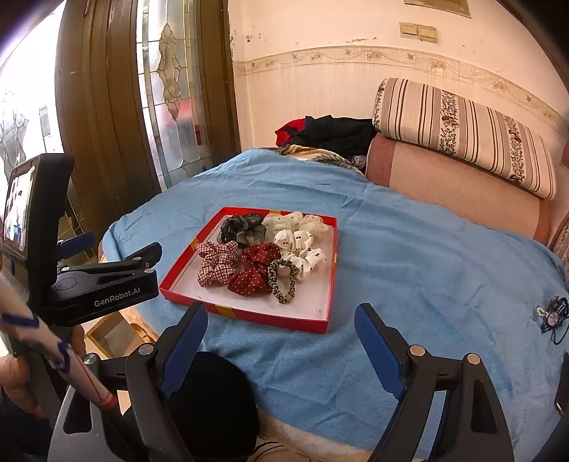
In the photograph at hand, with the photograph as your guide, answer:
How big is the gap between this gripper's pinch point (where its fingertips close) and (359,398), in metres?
0.184

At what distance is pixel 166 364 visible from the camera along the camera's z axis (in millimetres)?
66

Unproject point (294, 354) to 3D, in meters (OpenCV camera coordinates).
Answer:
(0.018, 0.139, 0.256)

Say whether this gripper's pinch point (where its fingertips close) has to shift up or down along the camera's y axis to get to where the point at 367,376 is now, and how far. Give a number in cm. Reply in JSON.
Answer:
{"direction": "down", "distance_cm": 12.5}

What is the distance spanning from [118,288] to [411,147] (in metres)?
0.820

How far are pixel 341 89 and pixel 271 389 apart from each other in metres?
1.160

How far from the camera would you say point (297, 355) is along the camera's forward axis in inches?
9.97

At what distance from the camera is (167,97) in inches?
31.79

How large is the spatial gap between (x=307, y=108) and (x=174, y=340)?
1222 mm

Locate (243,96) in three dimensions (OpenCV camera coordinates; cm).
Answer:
(-24.0, -95.1, 113.6)

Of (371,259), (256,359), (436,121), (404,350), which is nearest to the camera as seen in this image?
(404,350)

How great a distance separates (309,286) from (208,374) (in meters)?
0.203

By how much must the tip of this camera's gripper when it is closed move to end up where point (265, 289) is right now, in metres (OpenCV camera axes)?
(-0.023, 0.027, 0.186)

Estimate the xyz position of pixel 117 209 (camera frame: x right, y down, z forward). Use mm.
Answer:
(-783, -176, 821)

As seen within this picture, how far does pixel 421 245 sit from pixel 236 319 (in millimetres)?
403

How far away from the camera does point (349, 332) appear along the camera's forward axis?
0.895ft

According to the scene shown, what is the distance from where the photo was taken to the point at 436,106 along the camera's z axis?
1.596ft

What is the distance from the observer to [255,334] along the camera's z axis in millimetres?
280

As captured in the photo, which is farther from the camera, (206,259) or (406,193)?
(406,193)

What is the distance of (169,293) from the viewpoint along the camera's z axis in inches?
12.19

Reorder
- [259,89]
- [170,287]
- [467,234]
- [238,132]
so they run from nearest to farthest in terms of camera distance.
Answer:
[170,287] → [467,234] → [259,89] → [238,132]

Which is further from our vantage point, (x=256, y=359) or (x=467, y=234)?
(x=467, y=234)

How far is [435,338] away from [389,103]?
71.9 cm

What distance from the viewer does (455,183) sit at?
1.726 feet

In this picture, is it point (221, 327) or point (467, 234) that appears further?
point (467, 234)

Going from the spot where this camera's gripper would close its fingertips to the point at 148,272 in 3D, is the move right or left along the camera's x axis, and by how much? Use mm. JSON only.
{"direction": "left", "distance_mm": 92}

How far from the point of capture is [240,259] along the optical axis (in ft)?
1.239
